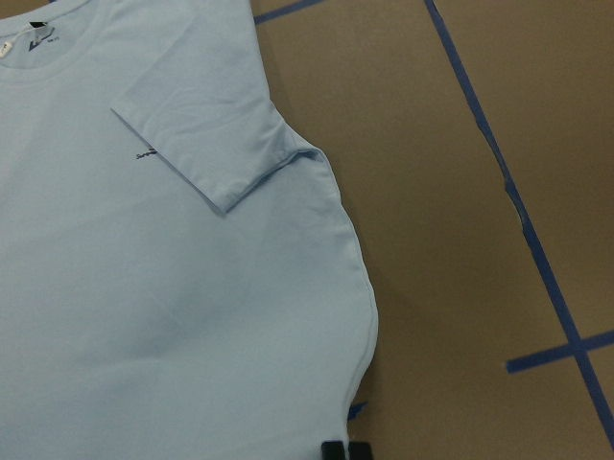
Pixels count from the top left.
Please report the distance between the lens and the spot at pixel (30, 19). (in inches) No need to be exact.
~20 inches.
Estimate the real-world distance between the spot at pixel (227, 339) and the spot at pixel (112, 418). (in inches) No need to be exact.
~5 inches.
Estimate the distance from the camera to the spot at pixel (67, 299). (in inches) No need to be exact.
~17 inches.
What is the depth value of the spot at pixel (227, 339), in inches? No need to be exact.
~16 inches.
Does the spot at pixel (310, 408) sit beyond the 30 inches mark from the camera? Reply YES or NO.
NO.
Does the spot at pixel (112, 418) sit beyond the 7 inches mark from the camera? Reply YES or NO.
YES.
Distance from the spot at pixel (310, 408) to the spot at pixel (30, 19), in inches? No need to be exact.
~21 inches.
